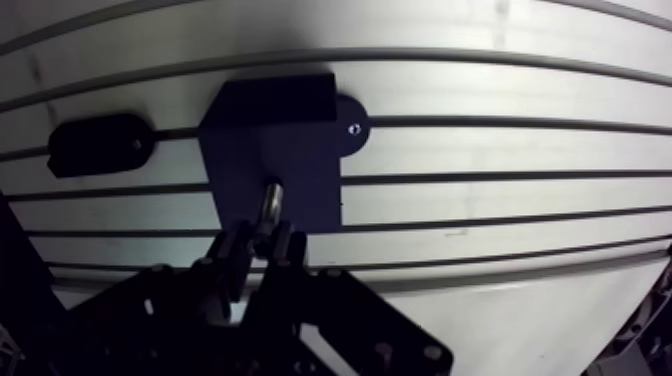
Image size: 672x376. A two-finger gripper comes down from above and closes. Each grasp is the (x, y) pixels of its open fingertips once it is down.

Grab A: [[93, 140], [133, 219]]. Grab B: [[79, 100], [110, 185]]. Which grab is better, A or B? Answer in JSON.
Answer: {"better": "B", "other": "finger_hits_object"}

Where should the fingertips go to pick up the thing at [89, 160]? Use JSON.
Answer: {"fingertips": [[86, 109], [110, 176]]}

